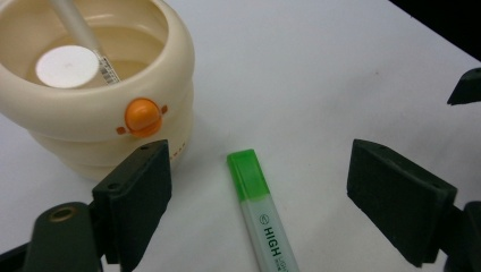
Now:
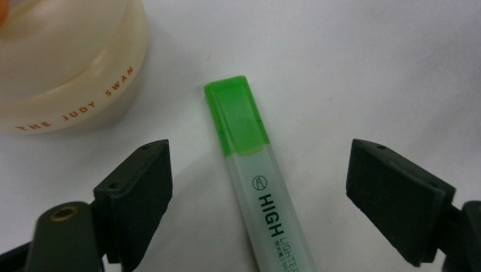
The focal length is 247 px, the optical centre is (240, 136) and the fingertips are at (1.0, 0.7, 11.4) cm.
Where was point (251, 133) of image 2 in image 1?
[258, 186]
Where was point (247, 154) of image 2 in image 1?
[256, 200]
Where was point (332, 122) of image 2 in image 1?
[311, 180]
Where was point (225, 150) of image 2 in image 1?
[240, 197]
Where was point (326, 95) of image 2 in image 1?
[307, 162]
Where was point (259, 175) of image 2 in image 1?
[263, 214]
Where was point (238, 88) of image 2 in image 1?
[250, 157]
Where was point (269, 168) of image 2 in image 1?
[270, 209]
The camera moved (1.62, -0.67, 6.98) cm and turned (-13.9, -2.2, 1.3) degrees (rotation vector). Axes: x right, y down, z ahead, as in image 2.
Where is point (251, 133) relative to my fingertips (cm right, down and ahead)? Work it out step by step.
Match in image 1: (258, 186)
Lens distortion: small
With the camera's turn undone = (258, 186) rotated by (13.9, 2.2, -1.3) degrees = (268, 125)
Disparity in x = 268 − 251 = 17 px
Pixels from centre = 268 − 240 = 28 px
Depth = (focal length × move right − pixels from centre × move ahead) / disparity = (247 × 1.62 − 28 × 6.98) / 17 = (400.14 − 195.44) / 17 = 204.7 / 17 = 12.0 cm
Right of the camera = (x − centre x) × depth / focal length = (251 − 240) × 12.0 / 247 = 0.5 cm
Down from the camera = (y − centre y) × depth / focal length = (133 − 136) × 12.0 / 247 = -0.1 cm
Offset = (right, down, depth) − fingertips = (0.5, -0.1, 12.0) − (1.0, 0.7, 11.4) = (-0.5, -0.8, 0.6) cm
If I closed now, would that point be between the fingertips? maybe
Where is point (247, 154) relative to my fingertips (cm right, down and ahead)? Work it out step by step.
Match in image 1: (256, 200)
Lens distortion: small
With the camera's turn undone = (256, 200) rotated by (13.9, 2.2, -1.3) degrees = (266, 138)
Disparity in x = 266 − 247 = 19 px
Pixels from centre = 266 − 240 = 26 px
Depth = (focal length × move right − pixels from centre × move ahead) / disparity = (247 × 1.62 − 26 × 6.98) / 19 = (400.14 − 181.48) / 19 = 218.66 / 19 = 11.5 cm
Right of the camera = (x − centre x) × depth / focal length = (247 − 240) × 11.5 / 247 = 0.3 cm
Down from the camera = (y − centre y) × depth / focal length = (154 − 136) × 11.5 / 247 = 0.8 cm
Offset = (right, down, depth) − fingertips = (0.3, 0.8, 11.5) − (1.0, 0.7, 11.4) = (-0.7, 0.1, 0.1) cm
If I closed now, would that point be between the fingertips? yes
